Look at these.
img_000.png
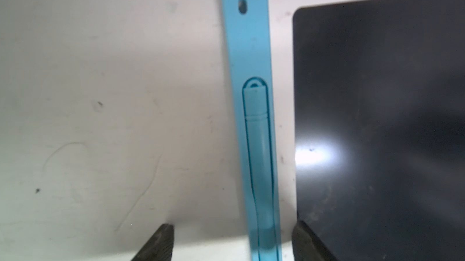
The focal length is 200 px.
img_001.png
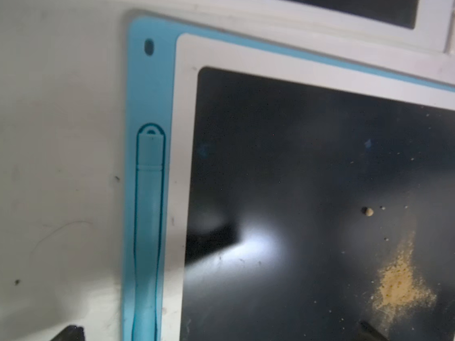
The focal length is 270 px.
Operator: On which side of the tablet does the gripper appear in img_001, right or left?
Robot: left
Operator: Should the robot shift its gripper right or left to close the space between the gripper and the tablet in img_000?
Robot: right
